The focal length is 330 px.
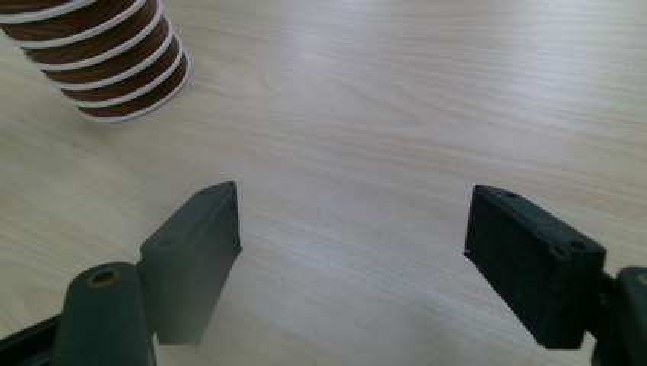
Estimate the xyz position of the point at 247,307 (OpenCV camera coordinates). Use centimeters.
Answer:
(-3.3, 5.4, 14.4)

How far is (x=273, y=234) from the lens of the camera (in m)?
0.16

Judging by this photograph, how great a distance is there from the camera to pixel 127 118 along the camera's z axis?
0.731 feet

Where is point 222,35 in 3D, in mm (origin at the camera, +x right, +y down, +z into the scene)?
(-83, -121, 272)

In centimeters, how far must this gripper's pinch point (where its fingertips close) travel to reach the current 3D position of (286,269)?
5.7

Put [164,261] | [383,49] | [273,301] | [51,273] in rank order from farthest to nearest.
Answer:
1. [383,49]
2. [51,273]
3. [273,301]
4. [164,261]

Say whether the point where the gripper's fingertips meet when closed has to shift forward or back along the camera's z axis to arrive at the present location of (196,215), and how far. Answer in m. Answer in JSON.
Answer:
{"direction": "back", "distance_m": 0.034}

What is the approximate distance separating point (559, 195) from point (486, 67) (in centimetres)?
9.9

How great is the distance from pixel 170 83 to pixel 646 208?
27.5 cm

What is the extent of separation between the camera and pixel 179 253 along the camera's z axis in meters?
0.07

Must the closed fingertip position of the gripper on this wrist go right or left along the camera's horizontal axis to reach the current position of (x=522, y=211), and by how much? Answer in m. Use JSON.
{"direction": "right", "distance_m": 0.040}

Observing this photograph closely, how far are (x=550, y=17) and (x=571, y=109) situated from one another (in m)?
0.09

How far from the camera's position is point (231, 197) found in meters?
0.09

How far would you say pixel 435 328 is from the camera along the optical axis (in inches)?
5.13

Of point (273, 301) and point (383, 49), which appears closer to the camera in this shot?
point (273, 301)

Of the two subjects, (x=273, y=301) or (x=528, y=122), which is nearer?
(x=273, y=301)

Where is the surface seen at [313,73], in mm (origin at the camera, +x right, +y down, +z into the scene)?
(-6, -75, 229)

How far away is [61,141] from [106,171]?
5.3cm

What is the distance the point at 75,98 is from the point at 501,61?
10.87 inches

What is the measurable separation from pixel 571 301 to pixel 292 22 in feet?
0.88

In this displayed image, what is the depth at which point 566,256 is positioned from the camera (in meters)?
0.07

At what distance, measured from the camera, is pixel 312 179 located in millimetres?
178

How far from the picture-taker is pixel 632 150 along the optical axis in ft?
0.54

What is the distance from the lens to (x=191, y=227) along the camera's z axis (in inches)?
2.83

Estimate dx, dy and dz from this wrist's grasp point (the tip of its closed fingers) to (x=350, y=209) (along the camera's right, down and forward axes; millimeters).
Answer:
(5, 7, 53)

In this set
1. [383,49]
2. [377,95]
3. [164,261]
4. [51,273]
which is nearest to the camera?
[164,261]

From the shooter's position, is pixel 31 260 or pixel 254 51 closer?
pixel 31 260
